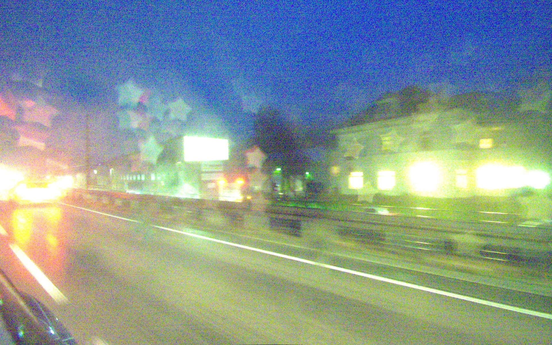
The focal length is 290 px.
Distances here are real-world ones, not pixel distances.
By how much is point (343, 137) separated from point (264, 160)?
20904 millimetres

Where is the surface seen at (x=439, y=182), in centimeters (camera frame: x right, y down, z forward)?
(1669, 103, 2858)

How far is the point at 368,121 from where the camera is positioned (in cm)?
3423

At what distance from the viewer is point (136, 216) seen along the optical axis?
475 inches

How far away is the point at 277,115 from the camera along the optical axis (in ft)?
159

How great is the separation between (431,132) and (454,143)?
220 cm

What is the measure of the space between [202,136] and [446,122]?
156 feet

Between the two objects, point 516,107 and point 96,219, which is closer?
point 96,219

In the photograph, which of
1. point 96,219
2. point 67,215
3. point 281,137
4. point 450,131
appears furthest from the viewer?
point 281,137

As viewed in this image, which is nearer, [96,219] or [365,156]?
[96,219]

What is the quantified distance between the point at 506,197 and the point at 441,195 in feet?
22.2

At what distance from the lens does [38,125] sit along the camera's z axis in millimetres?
3392

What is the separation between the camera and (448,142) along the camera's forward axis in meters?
27.9

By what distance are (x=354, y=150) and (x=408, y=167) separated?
5972 mm

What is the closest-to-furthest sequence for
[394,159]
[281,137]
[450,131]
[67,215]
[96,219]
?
[96,219]
[67,215]
[450,131]
[394,159]
[281,137]

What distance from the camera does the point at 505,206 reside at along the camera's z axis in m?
23.4

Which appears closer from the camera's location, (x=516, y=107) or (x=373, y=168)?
(x=516, y=107)

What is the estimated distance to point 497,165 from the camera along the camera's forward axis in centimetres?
2954

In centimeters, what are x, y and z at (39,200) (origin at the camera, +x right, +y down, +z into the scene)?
(-1141, 139, 1408)

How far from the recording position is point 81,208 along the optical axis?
14.8 metres

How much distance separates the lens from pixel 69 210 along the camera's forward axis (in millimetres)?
14107

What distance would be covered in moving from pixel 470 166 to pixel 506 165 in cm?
300

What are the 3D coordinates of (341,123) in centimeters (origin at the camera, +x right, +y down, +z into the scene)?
(928, -619, 3805)
